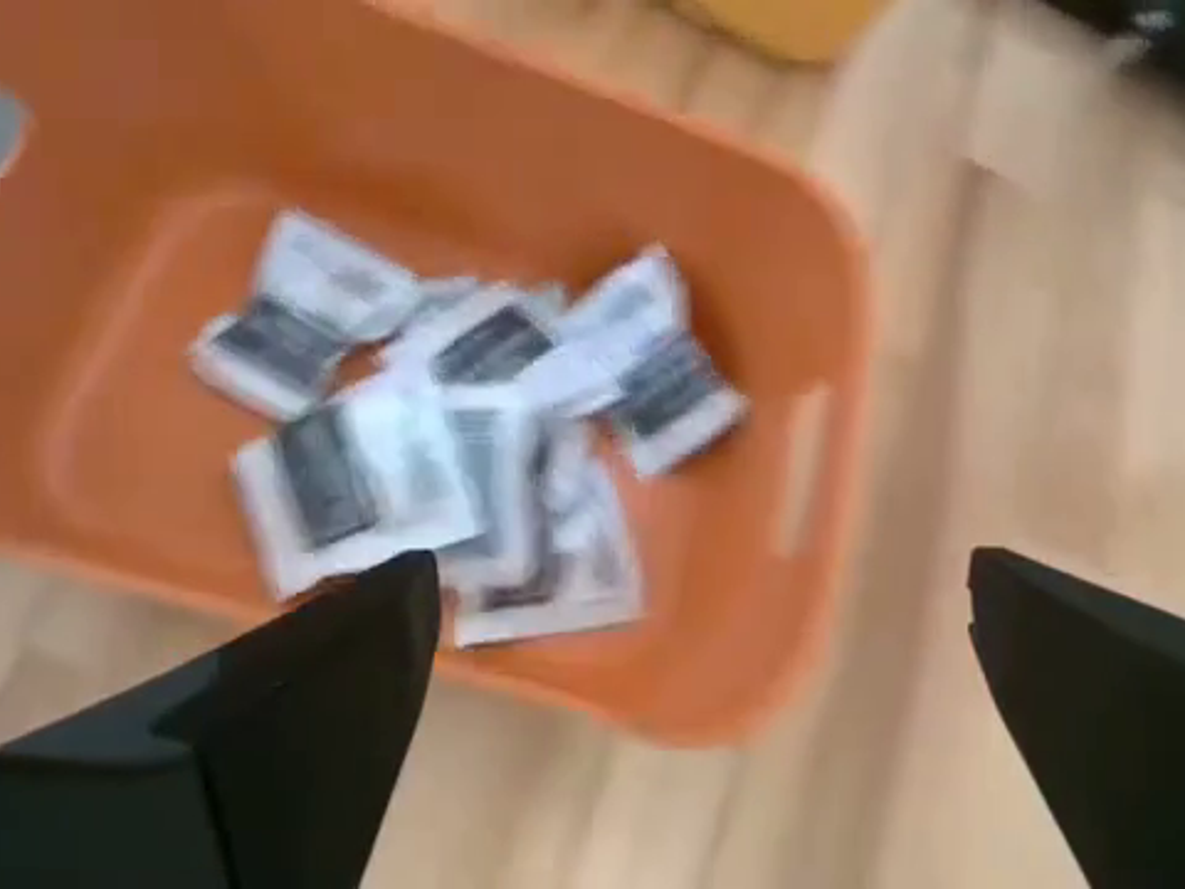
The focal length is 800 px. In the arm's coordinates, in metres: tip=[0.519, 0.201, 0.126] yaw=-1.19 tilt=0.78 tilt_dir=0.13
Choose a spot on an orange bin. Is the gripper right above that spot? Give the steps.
Orange bin: pixel (43, 440)
Spot straight below the gripper: (573, 689)
Error right in the image ≈ -0.138 m
Error up in the image ≈ 0.054 m
Image right, in the arm's axes = (cos(yaw), sin(yaw)) = (cos(-1.19), sin(-1.19)) = (0.372, -0.928)
Image up, in the arm's axes = (-sin(yaw), cos(yaw)) = (0.928, 0.372)
Move = error right × image right + error up × image up = -0.138 × (0.372, -0.928) + 0.054 × (0.928, 0.372) = (-0.001, 0.148) m
Target = tip + move = (0.519, 0.201) + (-0.001, 0.148) = (0.518, 0.349) m
Distance to move = √((-0.001)² + 0.148²) = 0.148 m
Lined up (within 0.02 m)? 0.148 ≥ 0.02, so no
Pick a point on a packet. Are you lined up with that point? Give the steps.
Packet: pixel (349, 480)
Spot straight below the gripper: (573, 689)
Error right in the image ≈ -0.063 m
Error up in the image ≈ 0.049 m
Image right, in the arm's axes = (cos(yaw), sin(yaw)) = (cos(-1.19), sin(-1.19)) = (0.372, -0.928)
Image up, in the arm's axes = (-sin(yaw), cos(yaw)) = (0.928, 0.372)
Move = error right × image right + error up × image up = -0.063 × (0.372, -0.928) + 0.049 × (0.928, 0.372) = (0.022, 0.077) m
Target = tip + move = (0.519, 0.201) + (0.022, 0.077) = (0.541, 0.278) m
Distance to move = √(0.022² + 0.077²) = 0.080 m
Lined up (within 0.02 m)? 0.080 ≥ 0.02, so no
